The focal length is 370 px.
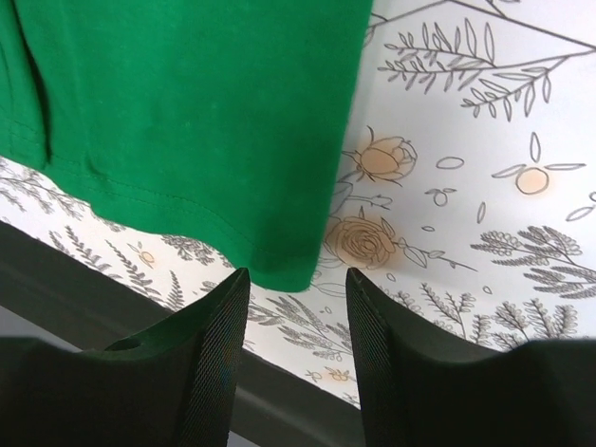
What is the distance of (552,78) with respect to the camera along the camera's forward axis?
101 millimetres

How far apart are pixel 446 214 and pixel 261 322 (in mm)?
120

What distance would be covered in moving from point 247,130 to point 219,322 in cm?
7.0

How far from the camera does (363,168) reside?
5.32 inches

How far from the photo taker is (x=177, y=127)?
0.140 meters

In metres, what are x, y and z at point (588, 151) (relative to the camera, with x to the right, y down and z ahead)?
(0.085, -0.021, 0.107)

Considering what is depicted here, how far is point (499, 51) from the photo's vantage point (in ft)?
0.334

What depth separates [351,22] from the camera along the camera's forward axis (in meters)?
0.107

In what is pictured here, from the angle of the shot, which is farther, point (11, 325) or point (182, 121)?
point (11, 325)

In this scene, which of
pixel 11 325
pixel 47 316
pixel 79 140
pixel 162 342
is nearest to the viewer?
pixel 162 342

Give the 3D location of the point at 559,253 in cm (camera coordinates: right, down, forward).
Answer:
(9.1, 1.1, 12.7)

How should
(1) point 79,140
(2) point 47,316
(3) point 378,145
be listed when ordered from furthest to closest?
(2) point 47,316
(1) point 79,140
(3) point 378,145

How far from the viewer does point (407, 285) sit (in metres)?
0.158

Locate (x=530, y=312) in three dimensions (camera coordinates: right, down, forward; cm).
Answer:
(9.2, 3.5, 14.4)

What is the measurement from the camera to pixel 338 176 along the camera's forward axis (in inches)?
5.53

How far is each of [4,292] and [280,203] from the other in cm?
29.4

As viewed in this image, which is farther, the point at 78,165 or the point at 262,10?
the point at 78,165

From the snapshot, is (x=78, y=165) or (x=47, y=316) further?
(x=47, y=316)

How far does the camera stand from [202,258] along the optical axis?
0.194 meters

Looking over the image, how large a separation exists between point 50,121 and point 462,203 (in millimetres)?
174

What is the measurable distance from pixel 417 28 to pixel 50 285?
289 mm

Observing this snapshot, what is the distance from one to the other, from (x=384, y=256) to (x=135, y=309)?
0.584ft

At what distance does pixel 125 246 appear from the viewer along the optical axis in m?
0.212
